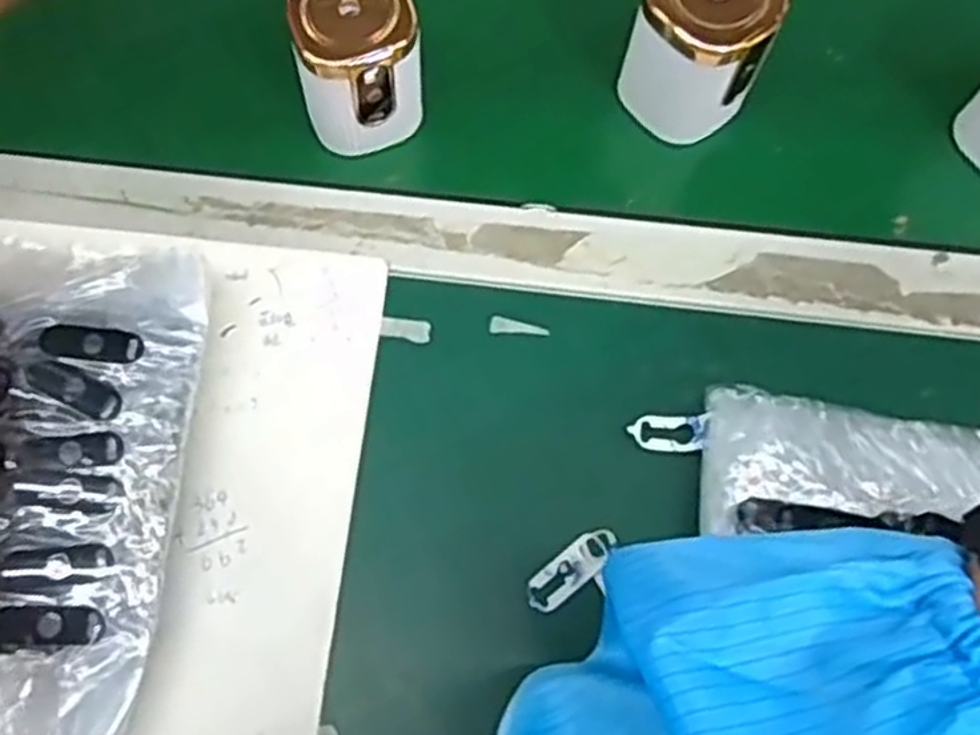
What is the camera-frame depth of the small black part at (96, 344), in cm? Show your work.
Opposite edges: (37, 340), (144, 349)
Physical span across the line of sight ≈ 4.4 cm
Apparent span = √((144 - 37)² + (349 - 340)²) = 107 px
Focal length ≈ 950 px
Distance from the camera = focal length · physical span / apparent span = 950 · 4.4 / 107 = 39.1 cm
